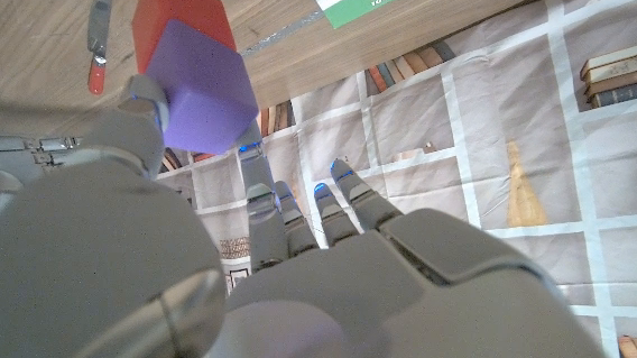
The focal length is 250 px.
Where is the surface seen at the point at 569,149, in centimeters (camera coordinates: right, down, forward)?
(41.2, -4.3, 45.2)

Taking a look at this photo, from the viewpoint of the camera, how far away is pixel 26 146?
343 mm

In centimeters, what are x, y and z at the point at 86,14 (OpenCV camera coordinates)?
(-24.1, -15.7, 24.9)

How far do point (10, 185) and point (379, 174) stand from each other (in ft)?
2.05

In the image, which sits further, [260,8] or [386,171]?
[386,171]

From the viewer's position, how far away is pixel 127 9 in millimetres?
259

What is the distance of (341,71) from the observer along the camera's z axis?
0.57 m

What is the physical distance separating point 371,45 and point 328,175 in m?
0.28

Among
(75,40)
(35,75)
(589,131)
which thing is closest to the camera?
(75,40)

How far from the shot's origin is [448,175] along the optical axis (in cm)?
52.4

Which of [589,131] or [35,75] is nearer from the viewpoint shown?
[35,75]

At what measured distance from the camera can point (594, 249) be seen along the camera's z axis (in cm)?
45.0

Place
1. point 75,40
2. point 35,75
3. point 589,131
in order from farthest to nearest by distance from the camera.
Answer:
point 589,131
point 35,75
point 75,40

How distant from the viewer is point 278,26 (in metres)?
0.35

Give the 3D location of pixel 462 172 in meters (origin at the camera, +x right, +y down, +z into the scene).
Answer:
(0.279, -0.011, 0.515)

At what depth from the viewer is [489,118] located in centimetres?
49.3

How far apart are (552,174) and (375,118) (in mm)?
321

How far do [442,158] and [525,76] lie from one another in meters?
0.17

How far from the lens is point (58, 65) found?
0.31 meters

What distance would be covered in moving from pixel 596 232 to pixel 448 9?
41.4 cm

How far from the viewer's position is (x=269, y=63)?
451 mm

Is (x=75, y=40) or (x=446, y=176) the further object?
(x=446, y=176)

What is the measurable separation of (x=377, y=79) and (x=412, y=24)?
151 millimetres
